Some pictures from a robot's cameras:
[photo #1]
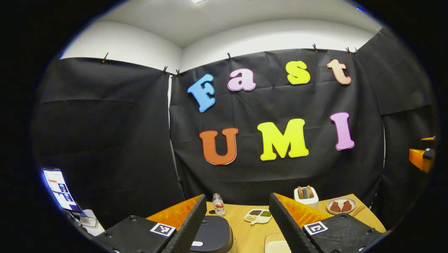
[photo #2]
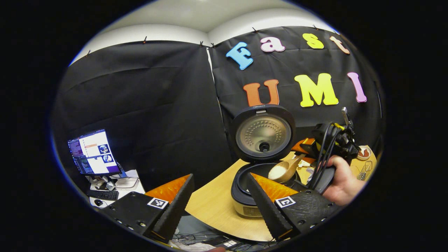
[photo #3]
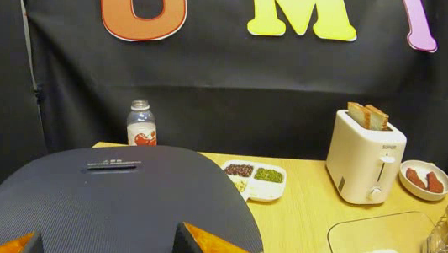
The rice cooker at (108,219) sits 0.162 m from the camera.
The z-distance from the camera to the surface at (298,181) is 0.555 m.
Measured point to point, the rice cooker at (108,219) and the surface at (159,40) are 0.660 m apart.
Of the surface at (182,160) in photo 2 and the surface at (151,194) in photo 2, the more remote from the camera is the surface at (182,160) in photo 2.
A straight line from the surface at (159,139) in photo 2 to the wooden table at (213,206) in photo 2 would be 0.646 m long.
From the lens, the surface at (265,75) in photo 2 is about 0.795 m away.
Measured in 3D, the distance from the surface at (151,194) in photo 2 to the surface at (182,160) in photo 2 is 0.874 m.
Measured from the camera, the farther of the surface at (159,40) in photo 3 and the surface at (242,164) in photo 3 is the surface at (159,40) in photo 3.
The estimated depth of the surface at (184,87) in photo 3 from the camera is 0.738 m.
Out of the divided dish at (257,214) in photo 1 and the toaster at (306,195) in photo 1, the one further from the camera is the divided dish.
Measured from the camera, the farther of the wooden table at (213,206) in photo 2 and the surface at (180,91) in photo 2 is the surface at (180,91) in photo 2.
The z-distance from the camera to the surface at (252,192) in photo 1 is 0.811 m.
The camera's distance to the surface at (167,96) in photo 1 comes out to 1.170 m.
